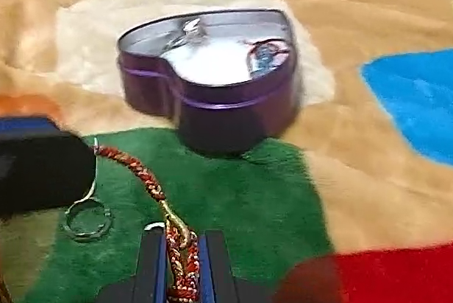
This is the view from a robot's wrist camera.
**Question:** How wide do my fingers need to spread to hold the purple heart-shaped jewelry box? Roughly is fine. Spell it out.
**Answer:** Ten centimetres.

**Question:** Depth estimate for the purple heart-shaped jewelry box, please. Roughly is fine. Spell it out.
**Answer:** Twenty centimetres.

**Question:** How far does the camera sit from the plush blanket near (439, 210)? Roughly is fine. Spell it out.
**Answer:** Seventeen centimetres.

